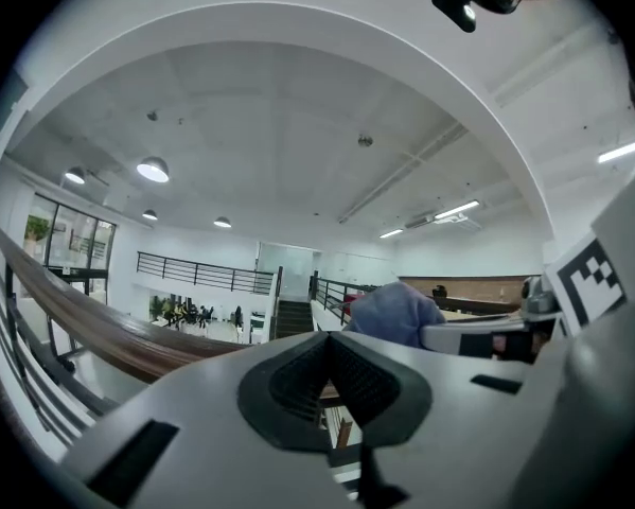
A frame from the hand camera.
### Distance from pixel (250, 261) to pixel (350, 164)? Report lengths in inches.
Roughly 201.3 in in a straight line.

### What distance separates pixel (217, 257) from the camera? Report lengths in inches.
I'd estimate 234.2 in.

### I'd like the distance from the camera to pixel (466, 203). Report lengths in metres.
Close to 2.644 m.

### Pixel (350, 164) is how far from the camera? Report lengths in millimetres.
Pixel (350, 164) sits about 3420 mm away.

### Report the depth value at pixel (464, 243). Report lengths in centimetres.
The depth is 389.8 cm.

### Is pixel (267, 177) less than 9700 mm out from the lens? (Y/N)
Y.

